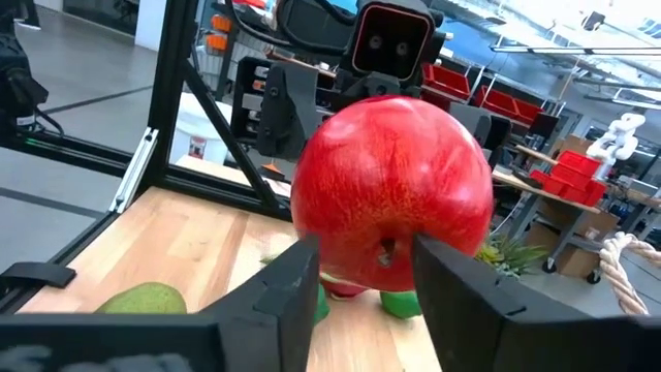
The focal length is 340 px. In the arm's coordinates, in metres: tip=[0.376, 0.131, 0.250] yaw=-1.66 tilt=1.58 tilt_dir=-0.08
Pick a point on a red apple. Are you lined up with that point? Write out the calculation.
Red apple: at (390, 182)
Spot straight below the gripper: (364, 244)
Error right in the image: about 0.002 m
Error up in the image: about 0.005 m
Image right, in the arm's axes = (cos(yaw), sin(yaw)) = (cos(-1.66), sin(-1.66)) = (-0.089, -0.996)
Image up, in the arm's axes = (-sin(yaw), cos(yaw)) = (0.996, -0.089)
Move = error right * image right + error up * image up = 0.002 * (-0.089, -0.996) + 0.005 * (0.996, -0.089) = (0.005, -0.002) m
Target = tip + move = (0.376, 0.131) + (0.005, -0.002) = (0.381, 0.129) m
Distance to move = sqrt(0.005^2 + (-0.002)^2) = 0.005 m
Lined up (within 0.02 m)? 0.005 < 0.02, so yes
